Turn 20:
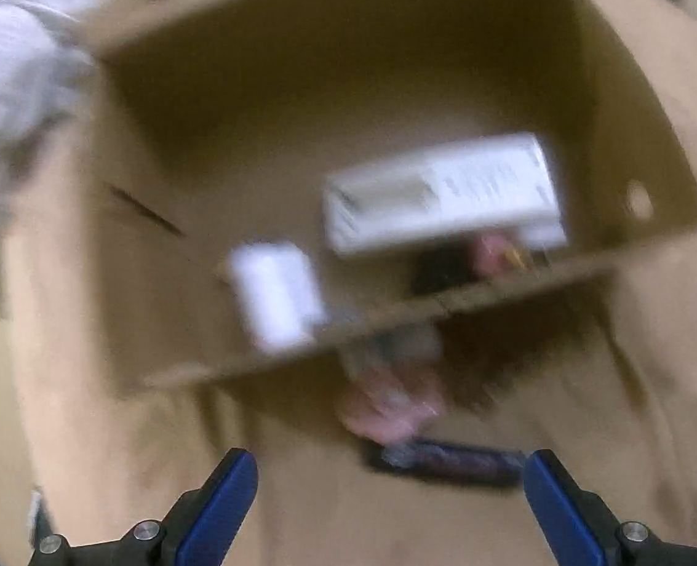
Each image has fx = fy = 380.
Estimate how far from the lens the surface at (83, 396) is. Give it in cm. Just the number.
21

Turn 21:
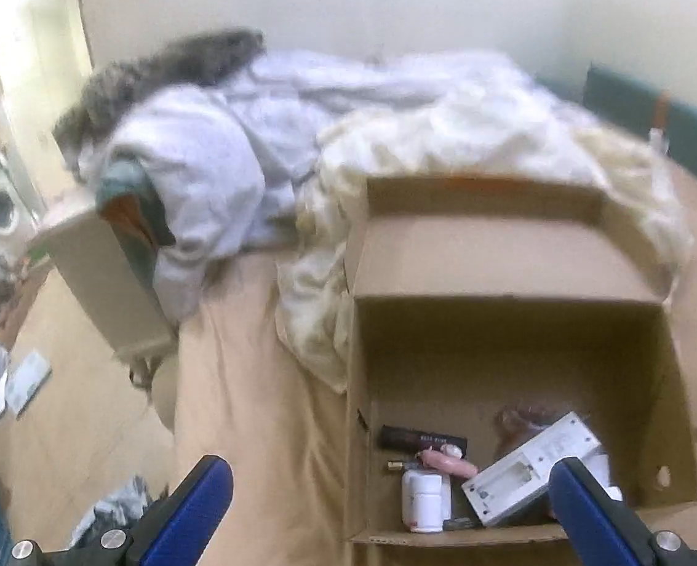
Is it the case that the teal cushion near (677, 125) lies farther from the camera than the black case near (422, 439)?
yes

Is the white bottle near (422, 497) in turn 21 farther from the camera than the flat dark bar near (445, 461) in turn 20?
yes

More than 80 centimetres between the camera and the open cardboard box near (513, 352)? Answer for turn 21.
no

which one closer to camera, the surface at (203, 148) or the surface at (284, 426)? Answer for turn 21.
surface at (284, 426)

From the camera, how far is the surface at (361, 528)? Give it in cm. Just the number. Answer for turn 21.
24

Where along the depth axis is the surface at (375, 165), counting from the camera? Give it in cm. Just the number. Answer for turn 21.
48

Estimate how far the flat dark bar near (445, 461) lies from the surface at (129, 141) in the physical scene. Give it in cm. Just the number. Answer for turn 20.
24

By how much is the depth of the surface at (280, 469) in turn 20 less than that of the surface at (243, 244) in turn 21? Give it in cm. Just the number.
42

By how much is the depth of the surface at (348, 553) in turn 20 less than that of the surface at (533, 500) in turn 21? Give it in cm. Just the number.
10

